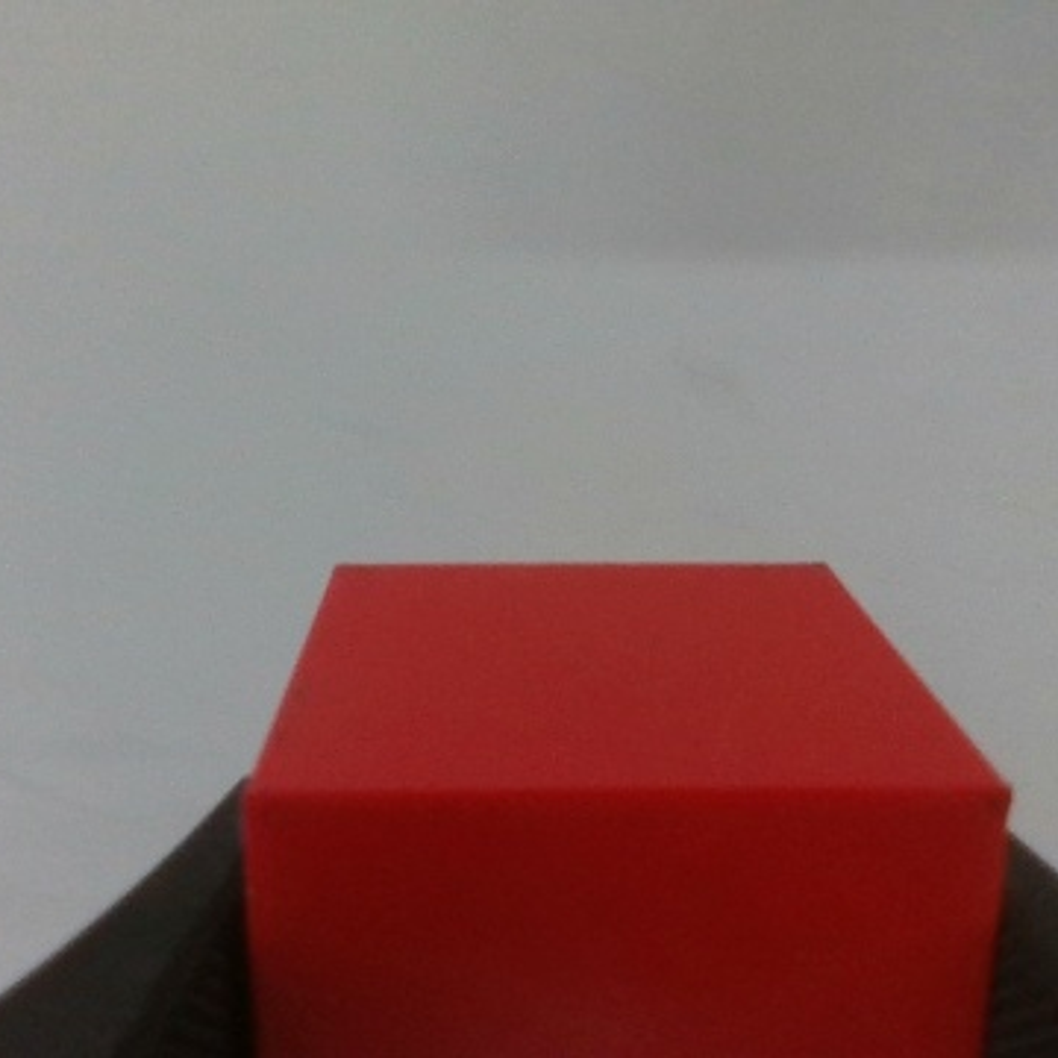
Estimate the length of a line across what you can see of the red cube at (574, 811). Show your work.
Real size ~ 6.0 cm
Edge pixels: (245, 811), (1006, 811)
Size in the image = 1006 - 245 = 761 px
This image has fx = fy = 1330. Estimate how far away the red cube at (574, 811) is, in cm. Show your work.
Depth = focal length * real size / size in the image = 1330 * 6.0 / 761 = 10.5 cm
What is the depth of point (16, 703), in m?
0.234
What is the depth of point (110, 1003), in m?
0.080
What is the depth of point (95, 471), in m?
0.222
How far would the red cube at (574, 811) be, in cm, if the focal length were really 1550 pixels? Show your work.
Depth = focal length * real size / size in the image = 1550 * 6.0 / 761 = 12.2 cm
